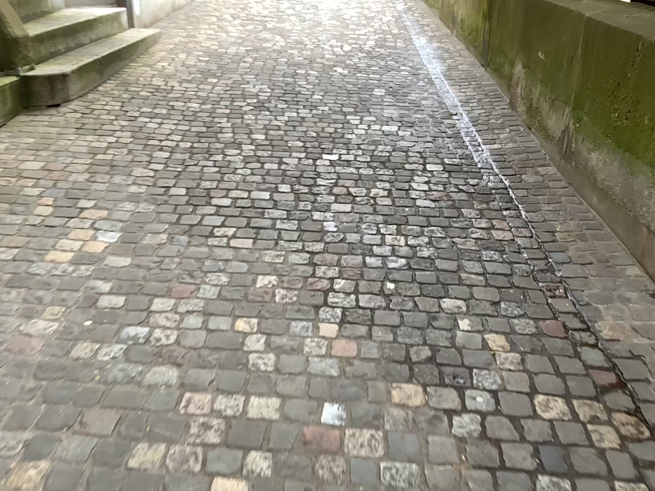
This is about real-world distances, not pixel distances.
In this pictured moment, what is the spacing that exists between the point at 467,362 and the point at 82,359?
1231 millimetres

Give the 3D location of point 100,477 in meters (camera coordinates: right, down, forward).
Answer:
(-0.57, 0.58, 1.68)

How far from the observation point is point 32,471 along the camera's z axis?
1.70 meters

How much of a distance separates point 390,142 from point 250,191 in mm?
1155

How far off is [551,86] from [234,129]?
1.95 metres

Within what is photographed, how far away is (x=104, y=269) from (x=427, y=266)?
1294 mm

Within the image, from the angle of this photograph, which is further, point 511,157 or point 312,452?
point 511,157

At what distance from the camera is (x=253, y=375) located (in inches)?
81.2

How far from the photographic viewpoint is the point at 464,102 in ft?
16.2

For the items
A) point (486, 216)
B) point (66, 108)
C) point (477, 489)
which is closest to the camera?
point (477, 489)

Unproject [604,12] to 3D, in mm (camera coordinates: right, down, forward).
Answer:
(1360, -1148, 3224)

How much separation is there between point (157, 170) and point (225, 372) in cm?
176

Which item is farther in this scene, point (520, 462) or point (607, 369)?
point (607, 369)

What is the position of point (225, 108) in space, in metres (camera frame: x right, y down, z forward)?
(-0.71, -0.95, 4.59)

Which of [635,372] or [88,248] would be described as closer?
[635,372]

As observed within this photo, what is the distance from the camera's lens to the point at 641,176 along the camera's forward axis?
9.01 ft

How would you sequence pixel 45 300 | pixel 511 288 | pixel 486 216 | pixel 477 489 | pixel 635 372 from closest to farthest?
pixel 477 489 → pixel 635 372 → pixel 45 300 → pixel 511 288 → pixel 486 216

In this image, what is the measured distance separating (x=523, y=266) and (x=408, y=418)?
111 centimetres

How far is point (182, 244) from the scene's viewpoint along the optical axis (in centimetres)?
282

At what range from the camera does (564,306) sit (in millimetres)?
2509

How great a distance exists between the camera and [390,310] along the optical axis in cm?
245

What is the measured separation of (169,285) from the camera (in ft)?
8.26

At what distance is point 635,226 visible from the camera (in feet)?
9.19
